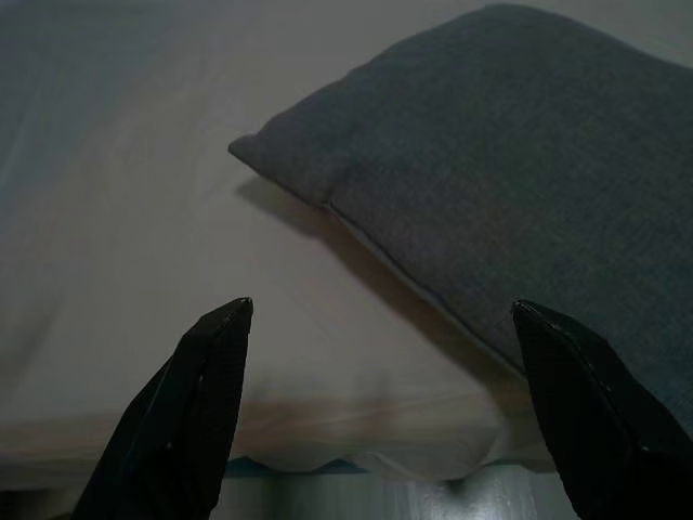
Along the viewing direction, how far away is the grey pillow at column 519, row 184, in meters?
0.237m.
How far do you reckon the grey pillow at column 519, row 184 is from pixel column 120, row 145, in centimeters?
40.2cm.
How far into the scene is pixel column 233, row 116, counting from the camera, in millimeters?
462mm.
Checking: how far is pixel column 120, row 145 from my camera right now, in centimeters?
45.4cm.
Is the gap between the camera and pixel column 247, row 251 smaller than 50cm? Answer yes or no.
Yes.
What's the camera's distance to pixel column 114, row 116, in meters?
0.486m.
